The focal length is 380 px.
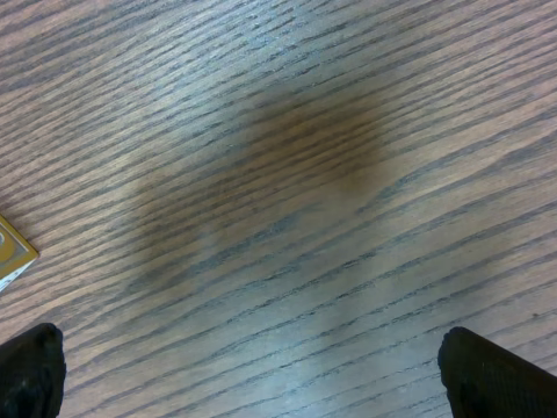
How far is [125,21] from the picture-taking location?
125 millimetres

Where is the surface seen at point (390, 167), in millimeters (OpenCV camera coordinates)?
(39, -15, 135)

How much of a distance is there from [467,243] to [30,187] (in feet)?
0.546

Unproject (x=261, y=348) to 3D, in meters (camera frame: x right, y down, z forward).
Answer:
(-0.007, 0.058, 0.155)

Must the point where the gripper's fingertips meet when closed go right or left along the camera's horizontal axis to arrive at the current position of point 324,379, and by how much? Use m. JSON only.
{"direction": "right", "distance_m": 0.024}

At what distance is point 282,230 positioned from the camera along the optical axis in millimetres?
142

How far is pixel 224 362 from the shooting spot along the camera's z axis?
15.8 cm

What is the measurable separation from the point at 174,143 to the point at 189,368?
0.095m

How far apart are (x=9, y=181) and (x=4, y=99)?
3.1 cm

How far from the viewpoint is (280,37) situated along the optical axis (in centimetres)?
12.5

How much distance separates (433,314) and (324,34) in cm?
11.1

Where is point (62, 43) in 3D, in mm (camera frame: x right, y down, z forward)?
(-76, -58, 127)

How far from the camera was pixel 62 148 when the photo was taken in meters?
0.136

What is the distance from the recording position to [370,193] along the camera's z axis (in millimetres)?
138

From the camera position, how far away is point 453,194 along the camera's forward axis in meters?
0.137

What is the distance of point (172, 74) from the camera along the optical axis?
0.422ft

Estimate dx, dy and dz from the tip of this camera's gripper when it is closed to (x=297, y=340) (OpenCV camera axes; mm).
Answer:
(12, 19, 59)

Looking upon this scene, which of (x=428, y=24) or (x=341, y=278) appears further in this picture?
(x=341, y=278)

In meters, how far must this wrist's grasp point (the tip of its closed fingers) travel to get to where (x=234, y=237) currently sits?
0.055

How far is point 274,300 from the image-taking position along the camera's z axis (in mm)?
150

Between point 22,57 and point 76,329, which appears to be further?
point 76,329

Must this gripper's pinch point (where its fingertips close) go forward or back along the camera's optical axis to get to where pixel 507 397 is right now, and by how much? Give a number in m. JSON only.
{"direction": "back", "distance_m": 0.021}

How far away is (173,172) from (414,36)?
9.5 centimetres

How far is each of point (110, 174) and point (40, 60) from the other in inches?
1.82
